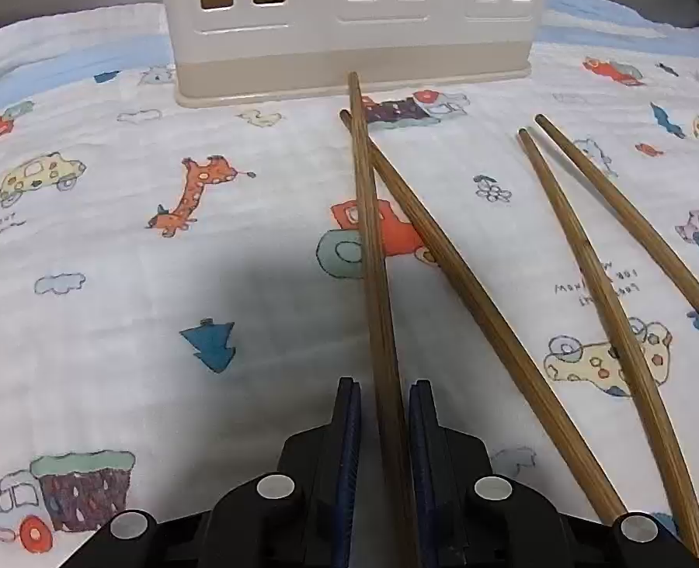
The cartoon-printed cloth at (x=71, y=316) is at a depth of 139 millimeters.
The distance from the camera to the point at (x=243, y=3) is 171 millimeters.
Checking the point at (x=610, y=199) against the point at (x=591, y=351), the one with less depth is the point at (x=591, y=351).
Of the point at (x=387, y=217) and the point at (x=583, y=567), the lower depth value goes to the point at (x=583, y=567).
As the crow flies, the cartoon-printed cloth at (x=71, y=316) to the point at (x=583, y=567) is 155 millimeters.
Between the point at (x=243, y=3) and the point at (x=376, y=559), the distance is 202 millimeters.
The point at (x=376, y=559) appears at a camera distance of 104 millimeters.
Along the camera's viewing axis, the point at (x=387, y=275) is 153 millimeters out.
